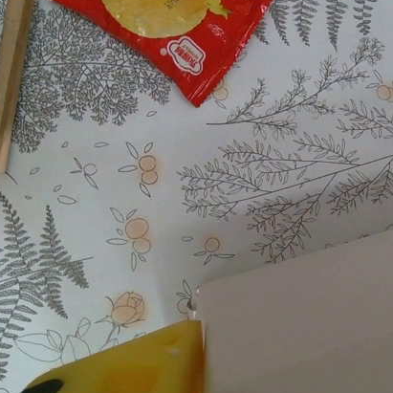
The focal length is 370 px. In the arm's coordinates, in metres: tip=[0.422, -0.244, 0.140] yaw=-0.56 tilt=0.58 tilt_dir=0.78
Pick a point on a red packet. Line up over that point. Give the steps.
Red packet: pixel (167, 19)
Where the gripper would land: (212, 284)
Error right in the image: about -0.024 m
Error up in the image: about 0.143 m
Image right, in the arm's axes = (cos(yaw), sin(yaw)) = (cos(-0.56), sin(-0.56)) = (0.847, -0.531)
Image up, in the arm's axes = (-sin(yaw), cos(yaw)) = (0.531, 0.847)
Move = error right * image right + error up * image up = -0.024 * (0.847, -0.531) + 0.143 * (0.531, 0.847) = (0.056, 0.134) m
Target = tip + move = (0.422, -0.244) + (0.056, 0.134) = (0.478, -0.110) m
Distance to move = sqrt(0.056^2 + 0.134^2) = 0.145 m
Lined up before the move (within 0.02 m)? 0.145 >= 0.02, so no
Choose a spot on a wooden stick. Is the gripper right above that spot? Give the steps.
Wooden stick: pixel (9, 66)
Where the gripper would land: (212, 284)
Error right in the image: about -0.106 m
Error up in the image: about 0.116 m
Image right, in the arm's axes = (cos(yaw), sin(yaw)) = (cos(-0.56), sin(-0.56)) = (0.847, -0.531)
Image up, in the arm's axes = (-sin(yaw), cos(yaw)) = (0.531, 0.847)
Move = error right * image right + error up * image up = -0.106 * (0.847, -0.531) + 0.116 * (0.531, 0.847) = (-0.028, 0.155) m
Target = tip + move = (0.422, -0.244) + (-0.028, 0.155) = (0.394, -0.089) m
Distance to move = sqrt((-0.028)^2 + 0.155^2) = 0.158 m
Lined up (within 0.02 m)? 0.158 >= 0.02, so no
